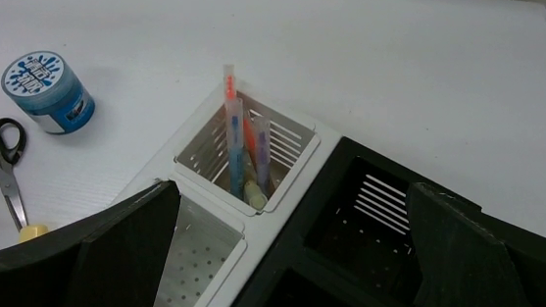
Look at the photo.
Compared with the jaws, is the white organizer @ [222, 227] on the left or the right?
Left
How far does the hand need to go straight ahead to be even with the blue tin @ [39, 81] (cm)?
About 21.2 centimetres
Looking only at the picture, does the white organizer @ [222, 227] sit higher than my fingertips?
Nope
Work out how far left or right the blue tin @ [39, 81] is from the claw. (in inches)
Left 10.0 inches
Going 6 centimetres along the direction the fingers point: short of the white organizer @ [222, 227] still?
Nope
